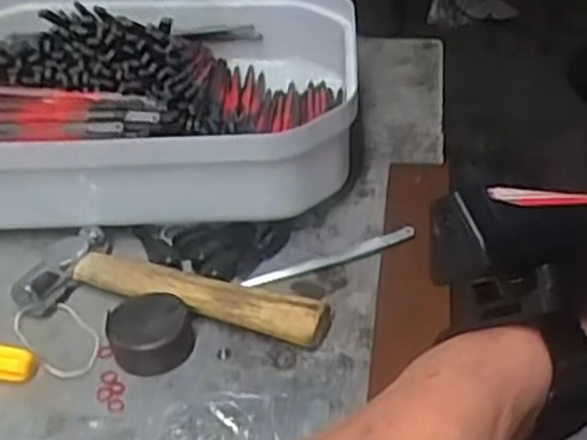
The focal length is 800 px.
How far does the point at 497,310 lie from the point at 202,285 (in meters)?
0.187

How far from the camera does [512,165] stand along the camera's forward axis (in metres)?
1.830

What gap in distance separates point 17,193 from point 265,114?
0.569 ft

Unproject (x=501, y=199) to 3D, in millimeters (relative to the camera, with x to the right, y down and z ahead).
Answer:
(70, -7, 264)

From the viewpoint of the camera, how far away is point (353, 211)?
1.610 feet

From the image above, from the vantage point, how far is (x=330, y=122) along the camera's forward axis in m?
0.441

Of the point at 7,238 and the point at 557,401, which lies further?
the point at 7,238

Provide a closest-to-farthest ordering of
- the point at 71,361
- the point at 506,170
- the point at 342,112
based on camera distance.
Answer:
1. the point at 71,361
2. the point at 342,112
3. the point at 506,170

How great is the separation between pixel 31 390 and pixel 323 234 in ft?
0.585

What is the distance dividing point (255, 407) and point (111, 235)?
164mm

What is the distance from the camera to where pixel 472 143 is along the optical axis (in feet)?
5.982

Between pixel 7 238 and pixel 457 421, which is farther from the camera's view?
pixel 7 238

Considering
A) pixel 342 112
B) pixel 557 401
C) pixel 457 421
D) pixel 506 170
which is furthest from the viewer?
pixel 506 170

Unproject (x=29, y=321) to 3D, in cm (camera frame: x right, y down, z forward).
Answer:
(-13.4, 5.3, 42.7)

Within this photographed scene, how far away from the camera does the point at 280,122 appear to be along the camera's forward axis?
54.8 centimetres

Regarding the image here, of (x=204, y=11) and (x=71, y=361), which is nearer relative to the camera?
(x=71, y=361)

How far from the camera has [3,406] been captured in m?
0.382

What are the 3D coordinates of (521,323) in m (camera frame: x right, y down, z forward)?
(0.076, 0.034, 0.260)

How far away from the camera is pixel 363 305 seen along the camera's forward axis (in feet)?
1.370

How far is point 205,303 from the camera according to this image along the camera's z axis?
409mm

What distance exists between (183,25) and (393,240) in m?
0.262

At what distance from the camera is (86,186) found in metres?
0.448

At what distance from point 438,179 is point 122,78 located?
20.6 centimetres
